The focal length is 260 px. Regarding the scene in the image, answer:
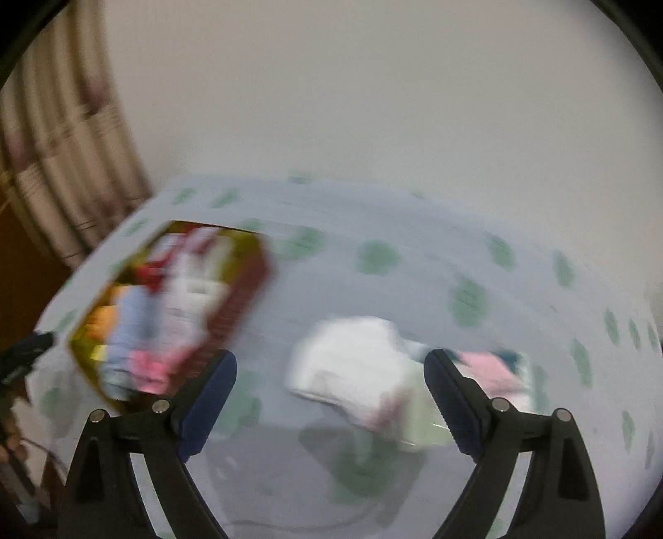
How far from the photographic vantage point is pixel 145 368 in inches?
6.21

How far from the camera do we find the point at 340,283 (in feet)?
0.935

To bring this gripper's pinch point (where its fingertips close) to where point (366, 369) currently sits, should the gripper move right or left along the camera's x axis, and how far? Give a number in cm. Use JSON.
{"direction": "right", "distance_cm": 2.8}

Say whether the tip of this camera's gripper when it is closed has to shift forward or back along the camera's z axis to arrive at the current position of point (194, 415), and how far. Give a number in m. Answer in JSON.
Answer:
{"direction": "back", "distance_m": 0.065}

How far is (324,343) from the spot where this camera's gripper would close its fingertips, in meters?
0.083

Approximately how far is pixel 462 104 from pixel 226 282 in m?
0.372

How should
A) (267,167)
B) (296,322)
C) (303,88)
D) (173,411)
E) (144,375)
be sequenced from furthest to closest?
1. (267,167)
2. (303,88)
3. (296,322)
4. (144,375)
5. (173,411)

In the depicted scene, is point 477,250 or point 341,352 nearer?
point 341,352

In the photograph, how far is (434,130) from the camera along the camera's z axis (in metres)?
0.302

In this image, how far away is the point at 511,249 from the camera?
30.8 centimetres

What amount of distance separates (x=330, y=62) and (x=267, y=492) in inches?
20.07

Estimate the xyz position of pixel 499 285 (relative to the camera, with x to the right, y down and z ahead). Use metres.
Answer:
(0.214, 0.006, 0.270)

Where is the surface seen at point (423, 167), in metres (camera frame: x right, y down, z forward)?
(0.145, -0.176, 0.350)

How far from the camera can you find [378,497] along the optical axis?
14.0 cm

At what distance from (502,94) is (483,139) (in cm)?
7.9

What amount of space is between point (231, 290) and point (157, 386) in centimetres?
10.8

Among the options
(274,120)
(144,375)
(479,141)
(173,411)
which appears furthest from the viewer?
(274,120)

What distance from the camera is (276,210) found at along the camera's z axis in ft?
1.270

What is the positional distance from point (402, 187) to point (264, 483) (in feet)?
1.412

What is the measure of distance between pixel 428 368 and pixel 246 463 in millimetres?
167

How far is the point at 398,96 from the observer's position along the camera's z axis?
285 mm

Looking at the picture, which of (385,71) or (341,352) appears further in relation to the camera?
(385,71)

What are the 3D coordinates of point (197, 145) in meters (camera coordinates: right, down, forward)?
(-0.309, -0.315, 0.475)

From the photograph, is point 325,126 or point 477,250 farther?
point 325,126

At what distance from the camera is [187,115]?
16.41 inches

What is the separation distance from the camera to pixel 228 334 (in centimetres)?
22.4

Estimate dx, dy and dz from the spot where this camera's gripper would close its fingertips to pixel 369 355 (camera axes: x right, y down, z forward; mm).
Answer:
(31, 25, 72)
